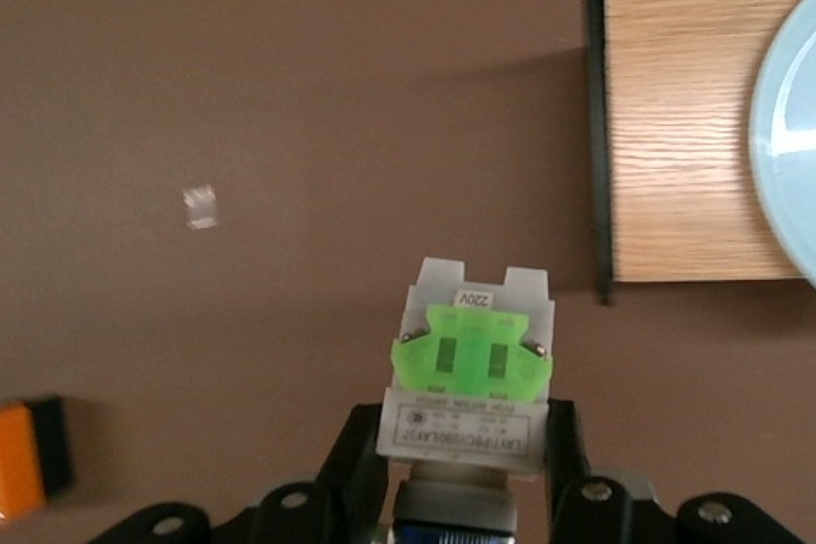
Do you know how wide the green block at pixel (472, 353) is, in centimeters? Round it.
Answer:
2 cm
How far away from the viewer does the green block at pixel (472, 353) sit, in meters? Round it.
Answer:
0.15 m
